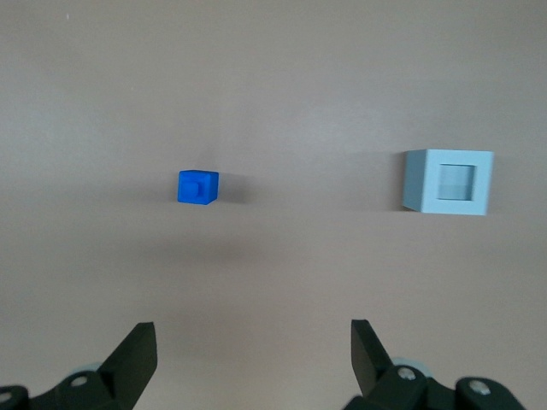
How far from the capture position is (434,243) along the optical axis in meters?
0.55

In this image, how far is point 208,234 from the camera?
55.8 cm

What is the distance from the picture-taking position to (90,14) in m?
0.52

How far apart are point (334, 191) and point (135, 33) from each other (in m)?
0.41

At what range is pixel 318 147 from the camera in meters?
0.54

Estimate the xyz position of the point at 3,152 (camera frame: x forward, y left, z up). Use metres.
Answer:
(0.547, 0.459, 0.089)

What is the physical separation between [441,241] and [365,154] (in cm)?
19.7

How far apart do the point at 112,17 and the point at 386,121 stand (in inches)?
18.34

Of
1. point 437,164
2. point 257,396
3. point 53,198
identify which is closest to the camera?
point 437,164

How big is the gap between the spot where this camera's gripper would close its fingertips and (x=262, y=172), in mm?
403

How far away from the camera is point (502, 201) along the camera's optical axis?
54.1 cm

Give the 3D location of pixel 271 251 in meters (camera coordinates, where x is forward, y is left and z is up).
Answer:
(0.560, 0.010, -0.078)

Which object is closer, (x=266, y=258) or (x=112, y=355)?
(x=112, y=355)

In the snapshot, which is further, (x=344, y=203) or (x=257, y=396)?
(x=257, y=396)

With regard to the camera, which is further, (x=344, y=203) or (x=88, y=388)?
(x=344, y=203)

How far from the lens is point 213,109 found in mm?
531

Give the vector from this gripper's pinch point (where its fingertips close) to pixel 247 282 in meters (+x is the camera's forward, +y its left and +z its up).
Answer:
(0.413, 0.042, -0.079)

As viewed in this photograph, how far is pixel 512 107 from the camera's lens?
20.51 inches

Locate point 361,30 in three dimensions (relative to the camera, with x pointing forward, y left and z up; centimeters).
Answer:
(51.0, -13.2, 27.4)

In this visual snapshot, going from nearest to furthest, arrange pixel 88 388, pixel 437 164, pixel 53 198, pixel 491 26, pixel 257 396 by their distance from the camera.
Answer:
pixel 88 388
pixel 437 164
pixel 491 26
pixel 53 198
pixel 257 396

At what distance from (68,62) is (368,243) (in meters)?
0.57

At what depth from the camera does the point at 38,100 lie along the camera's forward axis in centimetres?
53.5

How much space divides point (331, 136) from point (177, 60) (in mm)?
274

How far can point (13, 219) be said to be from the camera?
0.56 metres

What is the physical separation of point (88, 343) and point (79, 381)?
0.60 metres

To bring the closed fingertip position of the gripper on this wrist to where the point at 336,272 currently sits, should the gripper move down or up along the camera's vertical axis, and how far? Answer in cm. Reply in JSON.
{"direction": "down", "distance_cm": 6.0}

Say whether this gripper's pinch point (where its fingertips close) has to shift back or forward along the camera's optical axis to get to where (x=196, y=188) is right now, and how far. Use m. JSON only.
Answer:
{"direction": "forward", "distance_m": 0.315}
